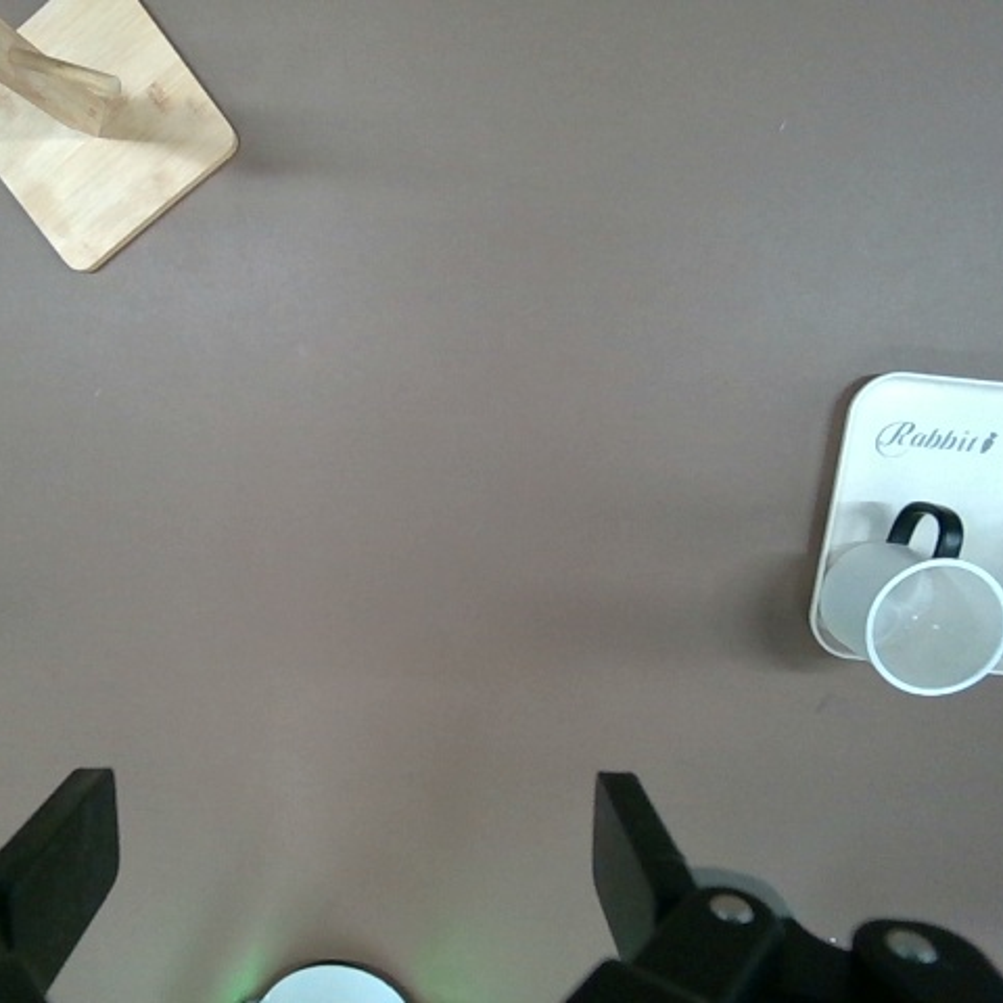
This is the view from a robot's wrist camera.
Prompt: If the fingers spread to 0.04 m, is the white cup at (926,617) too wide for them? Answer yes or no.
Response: Yes.

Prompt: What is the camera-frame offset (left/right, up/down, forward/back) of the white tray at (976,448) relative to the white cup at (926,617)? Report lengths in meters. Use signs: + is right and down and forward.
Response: 0.027, -0.130, -0.017

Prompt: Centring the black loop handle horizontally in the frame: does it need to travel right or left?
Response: left

